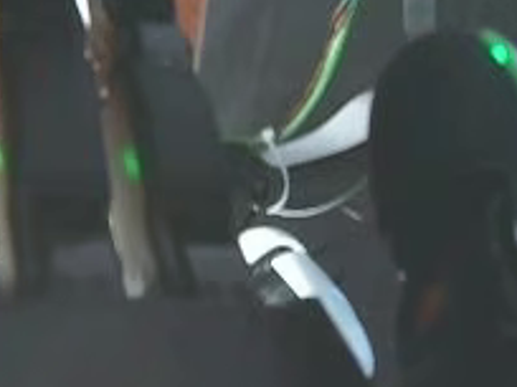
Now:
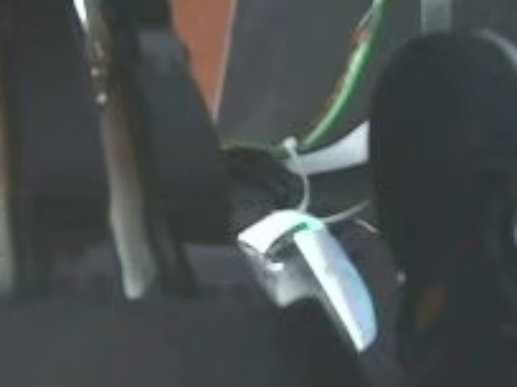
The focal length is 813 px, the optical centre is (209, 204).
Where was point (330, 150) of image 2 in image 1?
[309, 139]
